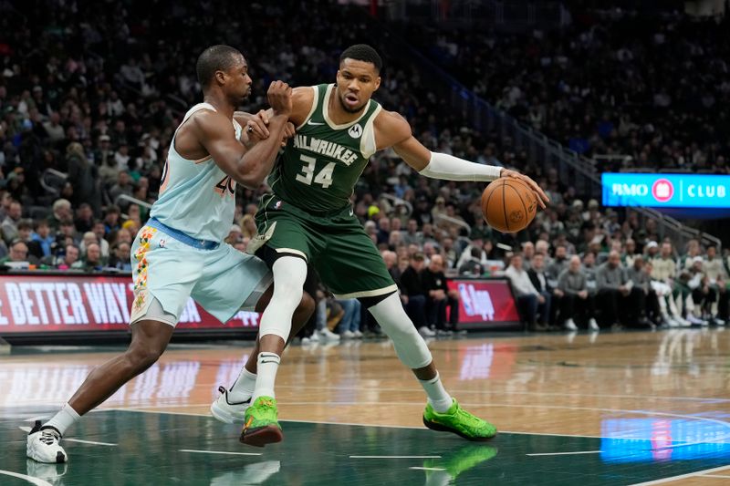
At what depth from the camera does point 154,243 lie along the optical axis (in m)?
6.09

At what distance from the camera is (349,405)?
27.6ft

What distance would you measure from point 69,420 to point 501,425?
278 centimetres

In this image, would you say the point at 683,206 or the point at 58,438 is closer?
the point at 58,438

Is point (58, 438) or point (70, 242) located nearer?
point (58, 438)

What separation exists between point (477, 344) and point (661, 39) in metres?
23.5

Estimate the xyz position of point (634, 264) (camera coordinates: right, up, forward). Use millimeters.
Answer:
(5267, -428, 22609)

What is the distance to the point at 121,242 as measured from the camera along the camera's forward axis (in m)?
15.6

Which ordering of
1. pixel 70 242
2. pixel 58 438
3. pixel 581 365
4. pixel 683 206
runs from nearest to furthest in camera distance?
pixel 58 438
pixel 581 365
pixel 70 242
pixel 683 206

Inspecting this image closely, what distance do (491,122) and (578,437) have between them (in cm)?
2480

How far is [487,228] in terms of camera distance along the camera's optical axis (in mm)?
23062

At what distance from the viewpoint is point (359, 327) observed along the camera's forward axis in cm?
1803

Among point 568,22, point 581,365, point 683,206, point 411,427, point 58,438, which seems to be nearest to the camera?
point 58,438

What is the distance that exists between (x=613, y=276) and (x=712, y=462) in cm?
1666

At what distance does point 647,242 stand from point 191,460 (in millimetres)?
21243

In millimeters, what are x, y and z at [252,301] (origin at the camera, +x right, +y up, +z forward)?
(-615, -319, 6316)

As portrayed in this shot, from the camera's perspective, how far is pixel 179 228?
20.0 ft

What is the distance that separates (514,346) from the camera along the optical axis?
1611cm

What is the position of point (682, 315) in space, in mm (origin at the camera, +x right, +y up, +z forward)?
(6524, -1483, 23812)

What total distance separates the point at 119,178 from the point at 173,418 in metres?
11.4

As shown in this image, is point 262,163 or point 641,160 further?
point 641,160

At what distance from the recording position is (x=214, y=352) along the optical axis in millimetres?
14375

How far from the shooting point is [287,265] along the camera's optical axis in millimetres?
6102
